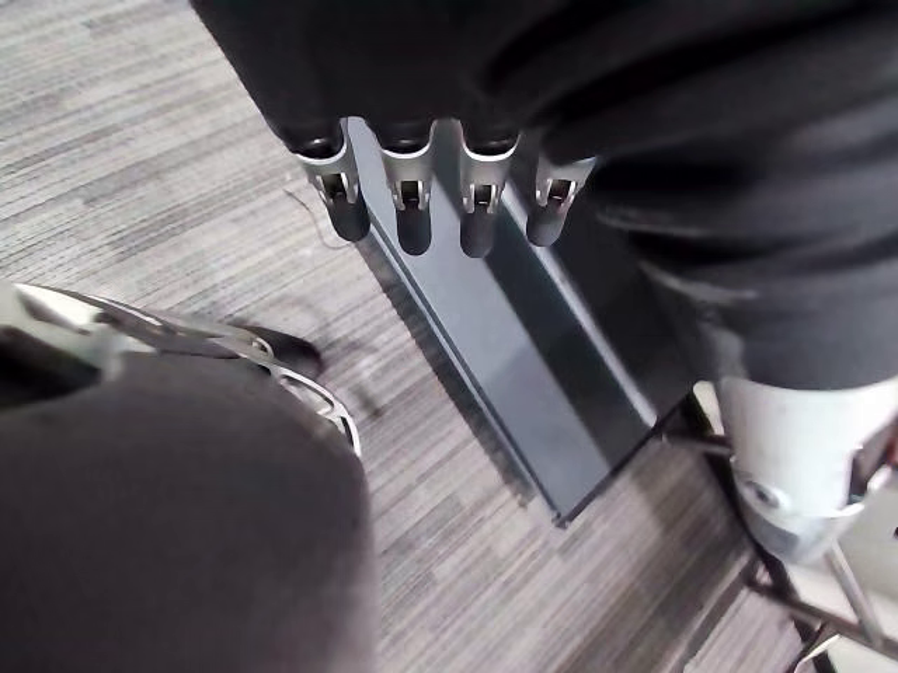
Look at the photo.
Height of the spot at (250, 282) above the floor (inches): 0.0
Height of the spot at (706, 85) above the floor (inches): 23.7
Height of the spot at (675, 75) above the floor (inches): 23.6
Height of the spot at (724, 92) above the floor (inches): 23.7
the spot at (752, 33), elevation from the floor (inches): 23.9
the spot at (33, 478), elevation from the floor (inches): 20.4
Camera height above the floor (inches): 25.0
